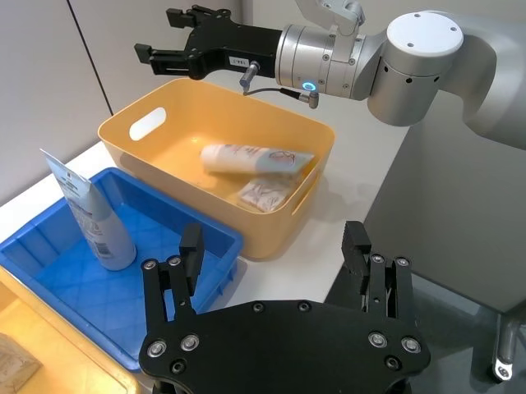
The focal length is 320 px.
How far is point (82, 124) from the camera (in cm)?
59.2
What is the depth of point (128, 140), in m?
0.526
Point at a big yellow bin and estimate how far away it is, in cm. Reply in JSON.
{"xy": [205, 114], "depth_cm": 61.3}
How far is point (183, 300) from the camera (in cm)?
13.7
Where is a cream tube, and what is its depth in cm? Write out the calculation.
Pixel: (218, 158)
Endpoints: (201, 157), (309, 161)
Apparent size = √((309 − 201)² + (161 − 157)²) = 108 px
Real size ≈ 19.2 cm
Depth = focal length × real size ÷ apparent size = 320 × 19.2 ÷ 108 = 56.9 cm
